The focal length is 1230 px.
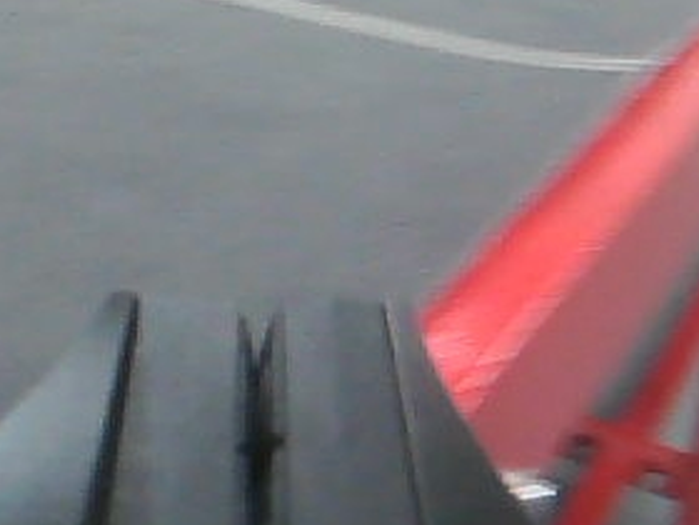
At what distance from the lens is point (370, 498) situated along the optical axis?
0.305ft

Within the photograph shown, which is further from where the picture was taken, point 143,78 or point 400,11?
point 400,11

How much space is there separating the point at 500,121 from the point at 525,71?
7.2cm

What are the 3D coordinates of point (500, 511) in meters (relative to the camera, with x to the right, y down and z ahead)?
(0.011, 0.018, 0.094)

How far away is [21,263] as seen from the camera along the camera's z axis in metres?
0.413

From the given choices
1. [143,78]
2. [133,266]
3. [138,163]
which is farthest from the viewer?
[143,78]

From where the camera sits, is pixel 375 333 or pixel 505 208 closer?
pixel 375 333

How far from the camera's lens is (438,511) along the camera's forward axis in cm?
9.3

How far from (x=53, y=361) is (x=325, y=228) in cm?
13.7

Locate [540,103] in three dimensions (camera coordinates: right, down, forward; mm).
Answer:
(91, -76, 595)

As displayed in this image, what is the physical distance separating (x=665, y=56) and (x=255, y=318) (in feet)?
1.172

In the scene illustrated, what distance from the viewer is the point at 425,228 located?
46.7cm

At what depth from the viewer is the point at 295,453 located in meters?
0.097

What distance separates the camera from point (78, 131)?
521 millimetres

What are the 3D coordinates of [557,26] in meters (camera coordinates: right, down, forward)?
(0.117, -0.133, 0.699)

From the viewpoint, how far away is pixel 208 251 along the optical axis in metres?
0.438

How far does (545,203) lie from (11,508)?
1.381ft

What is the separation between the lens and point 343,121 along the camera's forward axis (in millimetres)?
554

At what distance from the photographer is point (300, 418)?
10.2cm

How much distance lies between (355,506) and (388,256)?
1.164ft

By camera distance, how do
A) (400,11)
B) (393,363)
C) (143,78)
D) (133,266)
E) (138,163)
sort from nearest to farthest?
(393,363) → (133,266) → (138,163) → (143,78) → (400,11)

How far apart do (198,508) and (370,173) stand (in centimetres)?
41.8

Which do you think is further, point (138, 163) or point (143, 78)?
point (143, 78)
